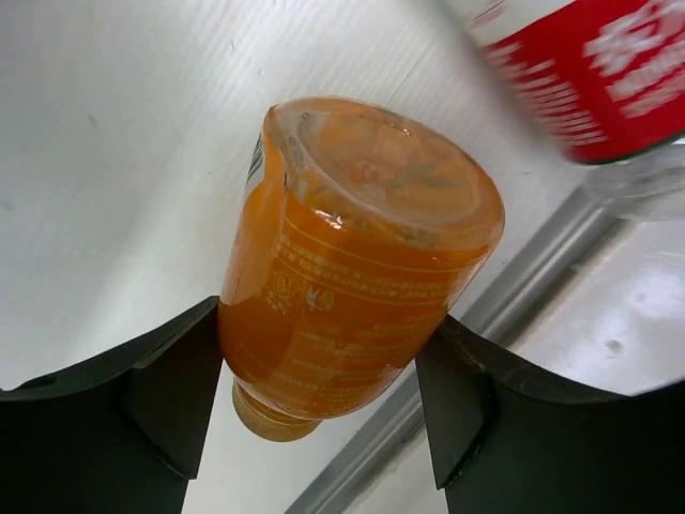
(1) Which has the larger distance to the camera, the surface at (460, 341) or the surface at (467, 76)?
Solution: the surface at (467, 76)
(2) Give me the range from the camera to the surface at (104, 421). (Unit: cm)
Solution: 7.1 cm
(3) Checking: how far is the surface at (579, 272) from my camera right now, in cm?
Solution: 20.7 cm
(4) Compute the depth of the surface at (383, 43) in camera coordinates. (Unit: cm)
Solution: 16.1 cm
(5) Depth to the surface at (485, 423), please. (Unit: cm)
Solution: 7.8 cm
